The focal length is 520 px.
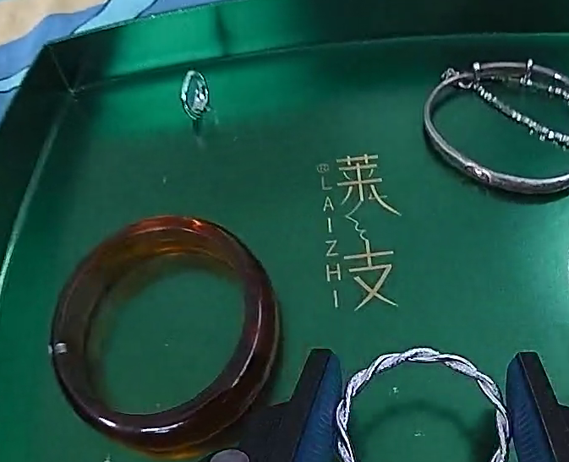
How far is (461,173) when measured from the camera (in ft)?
0.59

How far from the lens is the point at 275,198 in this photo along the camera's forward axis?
0.616 ft

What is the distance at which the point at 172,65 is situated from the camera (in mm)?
243

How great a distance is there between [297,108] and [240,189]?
0.05 metres

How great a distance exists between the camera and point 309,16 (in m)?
0.23

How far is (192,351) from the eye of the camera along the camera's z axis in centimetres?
15.6

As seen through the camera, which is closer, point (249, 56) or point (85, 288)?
point (85, 288)

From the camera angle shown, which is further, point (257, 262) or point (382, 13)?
point (382, 13)

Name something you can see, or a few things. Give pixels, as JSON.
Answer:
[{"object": "twisted silver hoop earring", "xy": [423, 434]}, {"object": "amber bangle", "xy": [165, 333]}]

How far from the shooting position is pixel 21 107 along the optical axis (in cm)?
21.3

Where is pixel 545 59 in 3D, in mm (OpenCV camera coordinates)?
(117, -81, 209)

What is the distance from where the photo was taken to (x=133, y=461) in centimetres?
14.1

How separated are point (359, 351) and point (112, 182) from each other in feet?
0.41

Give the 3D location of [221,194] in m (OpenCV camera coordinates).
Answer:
(-0.024, -0.013, 0.194)

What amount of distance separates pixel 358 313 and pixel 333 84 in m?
0.11

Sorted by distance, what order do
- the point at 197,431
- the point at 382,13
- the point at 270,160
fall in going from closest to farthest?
the point at 197,431 < the point at 270,160 < the point at 382,13

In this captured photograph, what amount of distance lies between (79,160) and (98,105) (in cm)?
3.5

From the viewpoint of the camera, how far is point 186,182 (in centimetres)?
20.1
